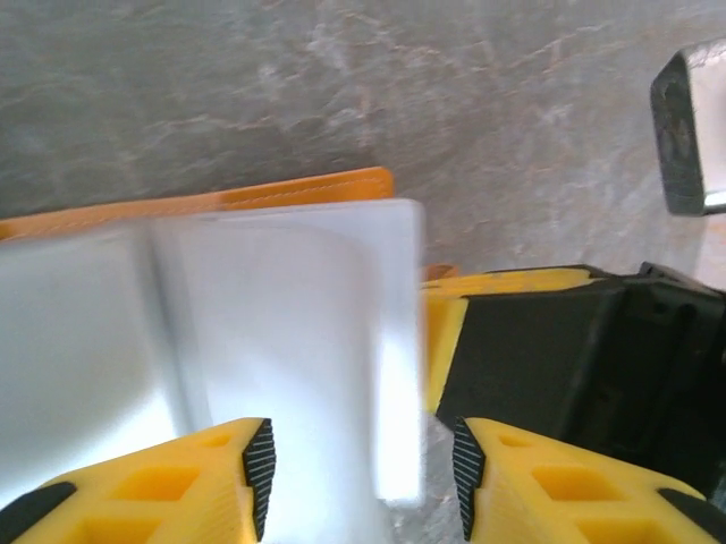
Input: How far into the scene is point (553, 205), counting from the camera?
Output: Around 23.7 centimetres
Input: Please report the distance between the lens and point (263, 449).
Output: Around 8.8 centimetres
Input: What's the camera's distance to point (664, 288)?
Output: Around 10.0 centimetres
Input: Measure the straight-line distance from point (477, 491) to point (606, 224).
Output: Around 26.2 centimetres
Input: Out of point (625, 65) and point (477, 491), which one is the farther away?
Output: Point (625, 65)
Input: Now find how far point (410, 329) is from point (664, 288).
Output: Around 5.8 centimetres
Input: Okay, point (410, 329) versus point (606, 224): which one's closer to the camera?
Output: Point (410, 329)
